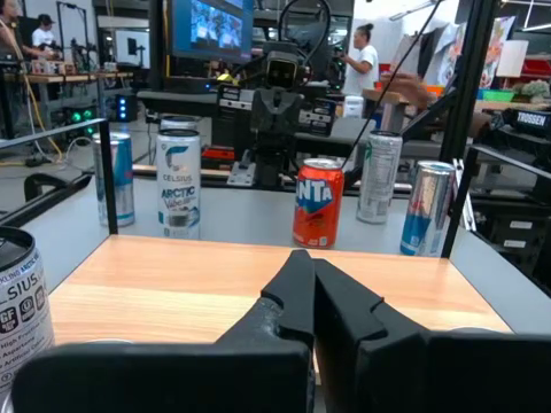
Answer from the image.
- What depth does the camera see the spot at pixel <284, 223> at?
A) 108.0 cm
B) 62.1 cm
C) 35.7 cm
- B
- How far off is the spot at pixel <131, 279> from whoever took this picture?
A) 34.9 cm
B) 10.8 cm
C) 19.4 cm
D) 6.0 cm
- A
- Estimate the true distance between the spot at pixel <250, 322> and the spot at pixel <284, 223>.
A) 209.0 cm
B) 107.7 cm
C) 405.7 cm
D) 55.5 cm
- D
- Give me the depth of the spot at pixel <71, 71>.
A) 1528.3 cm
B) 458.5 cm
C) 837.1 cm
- B
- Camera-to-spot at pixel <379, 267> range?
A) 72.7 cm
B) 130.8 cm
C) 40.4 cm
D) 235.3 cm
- C
